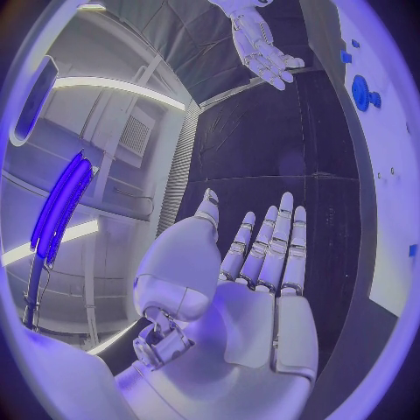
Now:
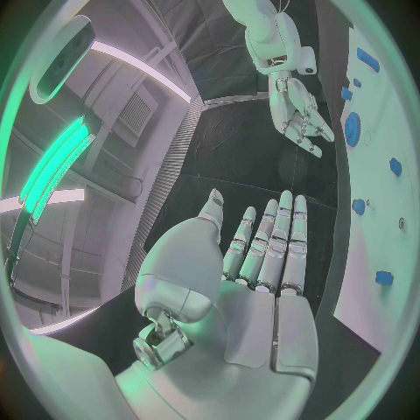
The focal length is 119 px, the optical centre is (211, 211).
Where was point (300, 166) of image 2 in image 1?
[308, 143]
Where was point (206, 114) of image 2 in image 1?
[204, 116]
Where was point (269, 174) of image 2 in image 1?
[278, 159]
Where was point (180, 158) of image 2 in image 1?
[186, 167]
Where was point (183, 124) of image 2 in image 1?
[182, 133]
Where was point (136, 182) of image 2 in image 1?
[146, 201]
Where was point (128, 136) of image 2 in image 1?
[131, 158]
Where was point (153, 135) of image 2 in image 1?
[156, 151]
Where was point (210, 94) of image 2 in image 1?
[204, 96]
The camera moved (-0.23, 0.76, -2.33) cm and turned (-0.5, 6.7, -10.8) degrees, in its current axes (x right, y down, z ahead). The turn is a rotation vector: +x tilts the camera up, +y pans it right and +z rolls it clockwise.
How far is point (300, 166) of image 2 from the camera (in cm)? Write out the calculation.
Match in image 1: (308, 143)
Lens distortion: too large to triangulate
Depth by eye ≈ 61.1 cm
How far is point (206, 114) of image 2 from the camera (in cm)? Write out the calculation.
Match in image 1: (204, 116)
Lens distortion: too large to triangulate
Depth by eye ≈ 122.0 cm
